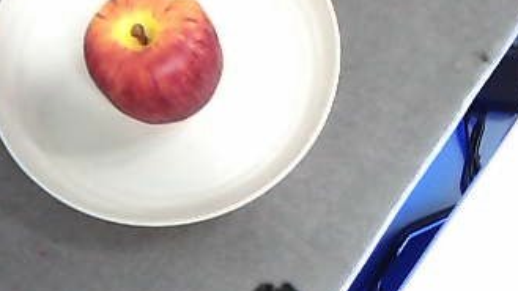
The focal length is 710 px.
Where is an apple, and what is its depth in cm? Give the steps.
Pixel: (153, 47)
Edge pixels: (105, 3), (205, 103)
Size in pixels = sqrt((205 - 105)^2 + (103 - 3)^2) = 141 px
Actual size ≈ 7.3 cm
Depth = focal length * actual size / size in pixels = 710 * 7.3 / 141 = 36.8 cm
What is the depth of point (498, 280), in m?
0.387
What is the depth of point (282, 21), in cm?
42.1
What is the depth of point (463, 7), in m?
0.435
